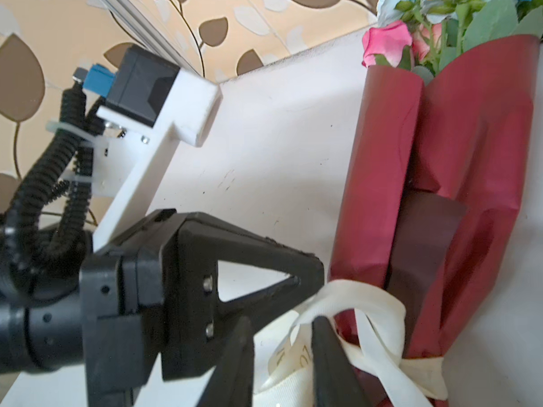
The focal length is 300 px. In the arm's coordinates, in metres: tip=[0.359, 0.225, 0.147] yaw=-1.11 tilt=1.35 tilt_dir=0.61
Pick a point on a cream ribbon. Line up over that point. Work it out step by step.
Cream ribbon: pixel (411, 378)
Going straight down, the gripper lands at: (385, 395)
Error right in the image ≈ 0.013 m
Error up in the image ≈ 0.006 m
Image right, in the arm's axes = (cos(yaw), sin(yaw)) = (cos(-1.11), sin(-1.11)) = (0.445, -0.896)
Image up, in the arm's axes = (-sin(yaw), cos(yaw)) = (0.896, 0.445)
Move = error right × image right + error up × image up = 0.013 × (0.445, -0.896) + 0.006 × (0.896, 0.445) = (0.011, -0.009) m
Target = tip + move = (0.359, 0.225) + (0.011, -0.009) = (0.370, 0.216) m
Distance to move = √(0.011² + (-0.009)²) = 0.014 m
Lined up to begin with (within 0.02 m)? 0.014 < 0.02, so yes
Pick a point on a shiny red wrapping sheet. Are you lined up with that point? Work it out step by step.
Shiny red wrapping sheet: pixel (455, 153)
Going straight down, the gripper lands at: (385, 395)
Error right in the image ≈ 0.081 m
Error up in the image ≈ 0.106 m
Image right, in the arm's axes = (cos(yaw), sin(yaw)) = (cos(-1.11), sin(-1.11)) = (0.445, -0.896)
Image up, in the arm's axes = (-sin(yaw), cos(yaw)) = (0.896, 0.445)
Move = error right × image right + error up × image up = 0.081 × (0.445, -0.896) + 0.106 × (0.896, 0.445) = (0.131, -0.025) m
Target = tip + move = (0.359, 0.225) + (0.131, -0.025) = (0.490, 0.200) m
Distance to move = √(0.131² + (-0.025)²) = 0.133 m
Lined up (within 0.02 m)? 0.133 ≥ 0.02, so no
